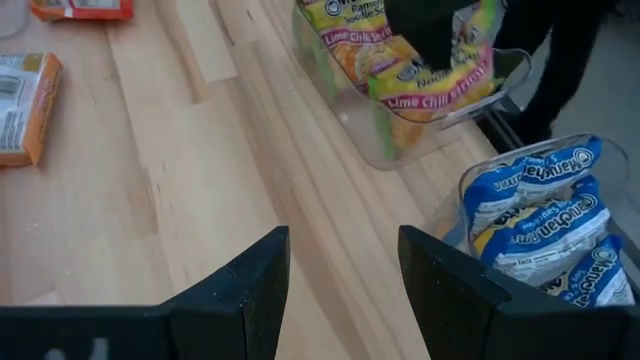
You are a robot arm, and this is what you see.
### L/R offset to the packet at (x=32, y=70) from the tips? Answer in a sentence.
That's 12.4 in left.

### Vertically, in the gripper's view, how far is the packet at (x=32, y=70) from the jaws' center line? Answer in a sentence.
Go 1.9 in up.

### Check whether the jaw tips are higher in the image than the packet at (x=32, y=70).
No.

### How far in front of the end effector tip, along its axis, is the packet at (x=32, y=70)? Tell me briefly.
Around 10.5 in to go.

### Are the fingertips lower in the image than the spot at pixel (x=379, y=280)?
No.

